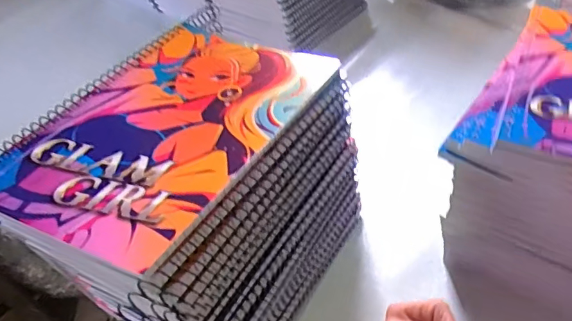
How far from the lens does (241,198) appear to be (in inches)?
10.46

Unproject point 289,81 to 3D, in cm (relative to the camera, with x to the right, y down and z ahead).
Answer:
(0.4, -5.7, 32.3)

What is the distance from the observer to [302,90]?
1.026ft

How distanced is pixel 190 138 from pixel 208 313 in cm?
10.6

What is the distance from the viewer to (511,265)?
0.38 metres

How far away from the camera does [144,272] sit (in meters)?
0.22

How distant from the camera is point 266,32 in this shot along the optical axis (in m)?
0.64

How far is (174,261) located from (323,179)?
0.493 feet

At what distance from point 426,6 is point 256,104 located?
0.53 metres

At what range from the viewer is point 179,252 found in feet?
0.78

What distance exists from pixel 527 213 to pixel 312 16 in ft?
1.48

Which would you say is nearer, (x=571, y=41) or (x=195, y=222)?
(x=195, y=222)

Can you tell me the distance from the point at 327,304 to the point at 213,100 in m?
0.20

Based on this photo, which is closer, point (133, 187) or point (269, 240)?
point (133, 187)

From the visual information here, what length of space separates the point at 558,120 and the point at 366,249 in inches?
8.47

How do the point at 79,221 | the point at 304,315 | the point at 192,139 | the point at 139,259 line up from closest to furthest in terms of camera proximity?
the point at 139,259
the point at 79,221
the point at 192,139
the point at 304,315

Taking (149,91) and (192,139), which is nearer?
(192,139)

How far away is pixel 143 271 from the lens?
21.9 centimetres

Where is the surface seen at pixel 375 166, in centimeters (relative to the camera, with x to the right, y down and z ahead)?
(10.3, 0.7, 50.2)

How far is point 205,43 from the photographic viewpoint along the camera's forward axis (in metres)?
0.37

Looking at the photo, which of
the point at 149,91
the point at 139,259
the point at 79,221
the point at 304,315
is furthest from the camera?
the point at 304,315

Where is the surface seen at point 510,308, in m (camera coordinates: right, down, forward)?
(0.198, 0.132, 0.374)

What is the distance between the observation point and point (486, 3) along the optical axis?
2.227ft
